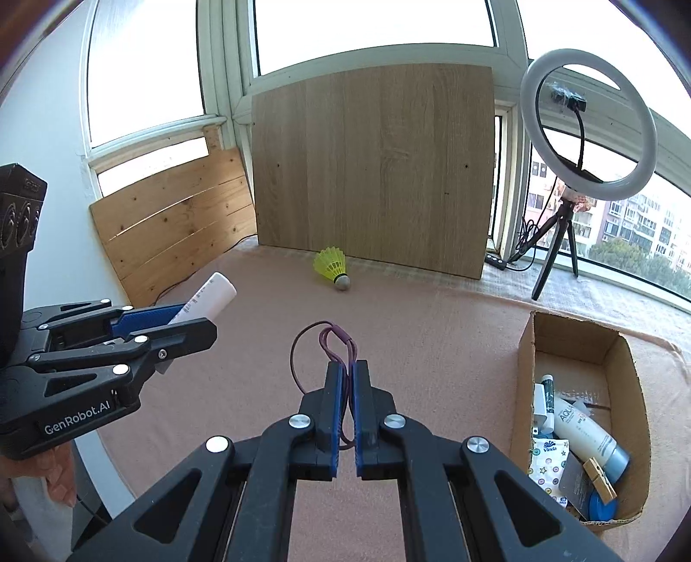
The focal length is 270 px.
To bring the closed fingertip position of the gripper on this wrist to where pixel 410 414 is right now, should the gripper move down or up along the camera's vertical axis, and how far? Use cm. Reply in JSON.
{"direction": "down", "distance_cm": 8.9}

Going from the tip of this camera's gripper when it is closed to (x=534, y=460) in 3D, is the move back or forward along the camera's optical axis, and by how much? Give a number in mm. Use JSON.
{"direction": "forward", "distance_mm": 31}

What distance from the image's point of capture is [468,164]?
0.38 meters

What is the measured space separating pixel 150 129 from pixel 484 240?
2.545ft

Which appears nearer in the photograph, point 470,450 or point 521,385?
point 470,450

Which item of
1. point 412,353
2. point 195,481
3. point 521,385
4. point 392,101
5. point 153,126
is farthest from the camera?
point 153,126

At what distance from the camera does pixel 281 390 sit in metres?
0.31

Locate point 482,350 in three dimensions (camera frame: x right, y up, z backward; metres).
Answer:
(0.184, -0.068, -0.326)

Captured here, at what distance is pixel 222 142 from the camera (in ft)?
1.95

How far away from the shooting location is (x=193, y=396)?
0.30m

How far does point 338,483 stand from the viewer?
0.698ft

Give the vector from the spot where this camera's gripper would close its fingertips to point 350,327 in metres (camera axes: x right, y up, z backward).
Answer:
(0.005, -0.005, -0.263)

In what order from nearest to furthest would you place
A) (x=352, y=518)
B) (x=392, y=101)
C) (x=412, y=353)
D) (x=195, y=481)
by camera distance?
(x=195, y=481)
(x=352, y=518)
(x=412, y=353)
(x=392, y=101)

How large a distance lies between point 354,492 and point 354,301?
298mm

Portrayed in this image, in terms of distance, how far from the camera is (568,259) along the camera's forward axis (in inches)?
18.21

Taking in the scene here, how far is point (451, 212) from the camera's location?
0.44 metres

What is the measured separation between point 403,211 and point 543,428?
0.42m

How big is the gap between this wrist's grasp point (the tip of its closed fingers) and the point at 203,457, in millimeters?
83

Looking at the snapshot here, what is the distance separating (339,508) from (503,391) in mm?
227

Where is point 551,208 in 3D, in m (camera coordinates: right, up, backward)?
(0.402, 0.179, -0.386)

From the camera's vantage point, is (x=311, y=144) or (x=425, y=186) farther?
(x=311, y=144)

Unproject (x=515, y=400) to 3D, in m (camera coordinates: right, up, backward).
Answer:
(0.200, -0.120, -0.254)

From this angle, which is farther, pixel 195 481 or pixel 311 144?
pixel 311 144

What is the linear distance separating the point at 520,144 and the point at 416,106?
0.21m

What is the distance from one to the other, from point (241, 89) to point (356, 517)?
894 mm

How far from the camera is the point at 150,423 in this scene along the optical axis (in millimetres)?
265

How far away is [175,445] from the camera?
242mm
